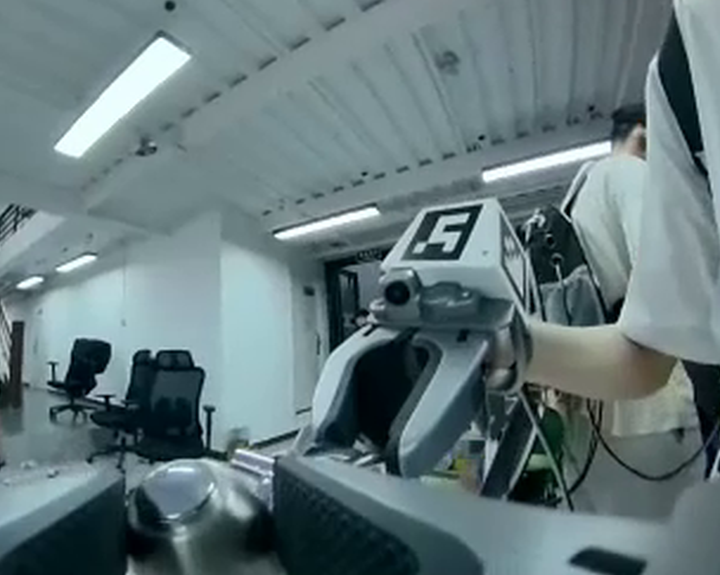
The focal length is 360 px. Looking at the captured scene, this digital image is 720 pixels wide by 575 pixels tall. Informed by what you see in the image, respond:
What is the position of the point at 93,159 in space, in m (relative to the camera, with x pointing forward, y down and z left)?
(2.564, -1.261, 2.358)

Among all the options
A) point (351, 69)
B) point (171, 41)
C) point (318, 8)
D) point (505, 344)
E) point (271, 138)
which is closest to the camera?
point (505, 344)

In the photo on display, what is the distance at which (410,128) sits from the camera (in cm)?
334.1

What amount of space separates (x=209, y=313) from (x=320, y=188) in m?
1.982

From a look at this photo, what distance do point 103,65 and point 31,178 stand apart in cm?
181.4

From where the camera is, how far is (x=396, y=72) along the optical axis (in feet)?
8.394

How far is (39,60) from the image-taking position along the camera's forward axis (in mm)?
1386

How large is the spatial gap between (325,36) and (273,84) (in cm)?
45.5

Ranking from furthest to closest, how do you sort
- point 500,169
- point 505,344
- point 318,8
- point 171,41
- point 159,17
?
point 500,169
point 318,8
point 159,17
point 171,41
point 505,344

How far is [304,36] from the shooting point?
2.033 metres

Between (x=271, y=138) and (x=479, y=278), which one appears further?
(x=271, y=138)

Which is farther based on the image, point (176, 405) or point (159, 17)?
point (176, 405)

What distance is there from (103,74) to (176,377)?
8.297 feet

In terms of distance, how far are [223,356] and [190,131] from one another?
237.4 cm

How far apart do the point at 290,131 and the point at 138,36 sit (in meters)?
1.569

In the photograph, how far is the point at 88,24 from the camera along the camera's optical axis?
1.356m

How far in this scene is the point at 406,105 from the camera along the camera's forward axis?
2976 mm

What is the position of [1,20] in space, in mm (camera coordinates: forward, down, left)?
(1012, -1597, 1780)

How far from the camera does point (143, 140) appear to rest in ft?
6.800

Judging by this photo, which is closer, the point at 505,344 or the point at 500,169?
the point at 505,344

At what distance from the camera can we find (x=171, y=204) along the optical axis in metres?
3.642

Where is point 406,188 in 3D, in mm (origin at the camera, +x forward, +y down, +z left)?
(4109, -1084, -538)

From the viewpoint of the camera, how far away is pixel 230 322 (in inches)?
150.19
